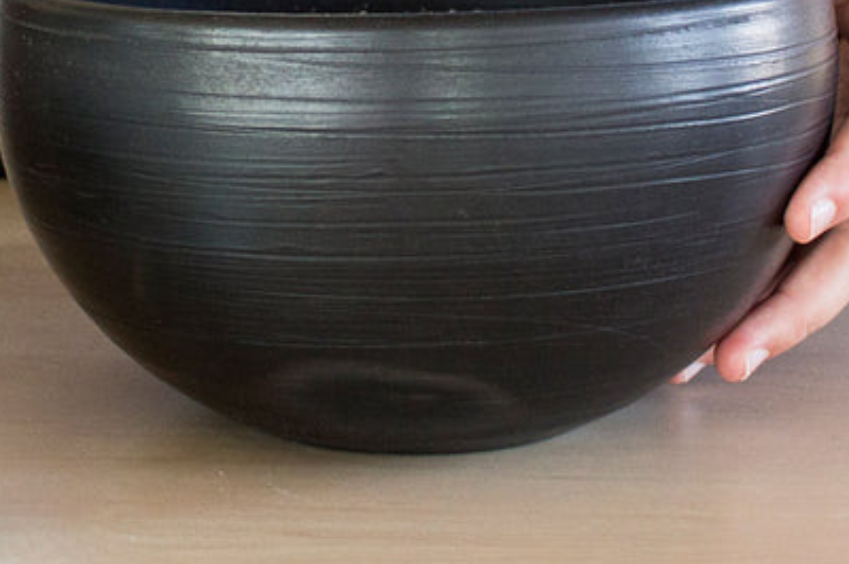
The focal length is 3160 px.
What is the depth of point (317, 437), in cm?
90.0
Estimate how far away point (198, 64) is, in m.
0.854
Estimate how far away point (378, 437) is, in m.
0.890
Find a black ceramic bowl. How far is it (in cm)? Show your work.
Position in the image: (412, 166)
Edge pixels: (7, 160), (803, 166)
Apparent size = √((803 − 7)² + (166 − 160)²) = 796 px
True size ≈ 21.7 cm
Distance from the camera = focal length × true size / apparent size = 3160 × 21.7 / 796 = 86.1 cm
